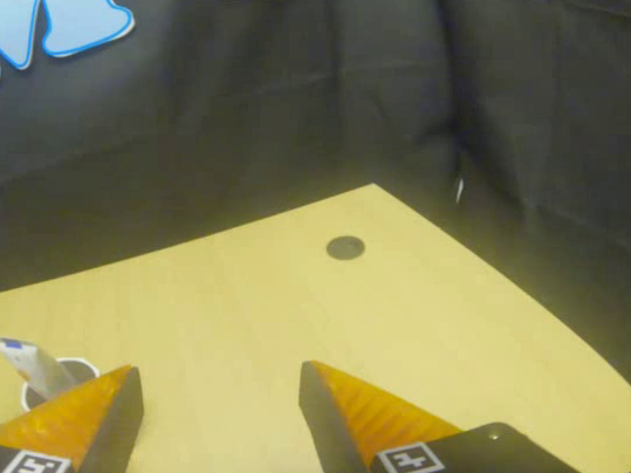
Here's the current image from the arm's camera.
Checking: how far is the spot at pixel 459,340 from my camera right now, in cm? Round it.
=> About 38 cm
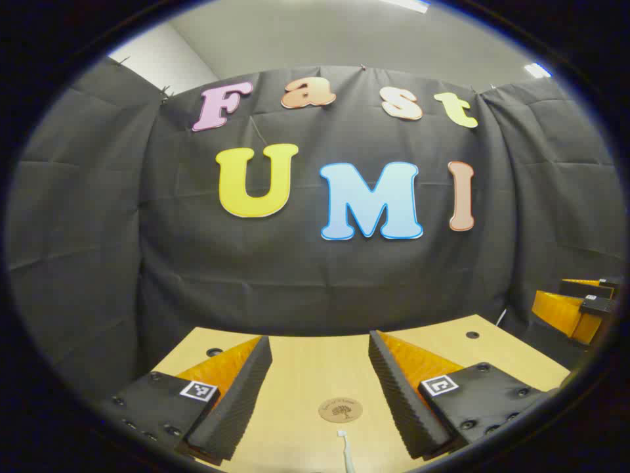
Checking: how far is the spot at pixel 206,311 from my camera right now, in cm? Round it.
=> About 84 cm
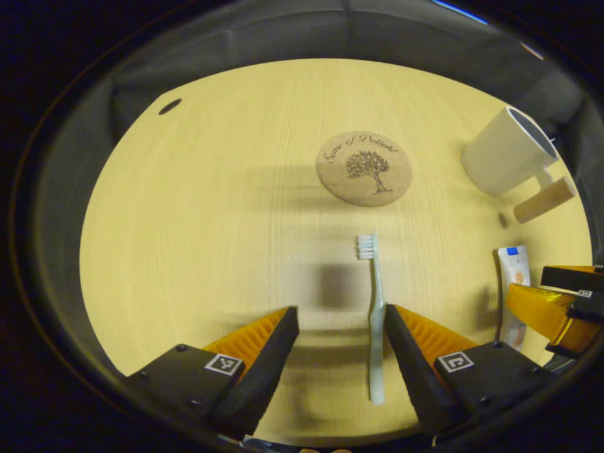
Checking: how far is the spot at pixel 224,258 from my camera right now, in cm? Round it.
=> About 18 cm
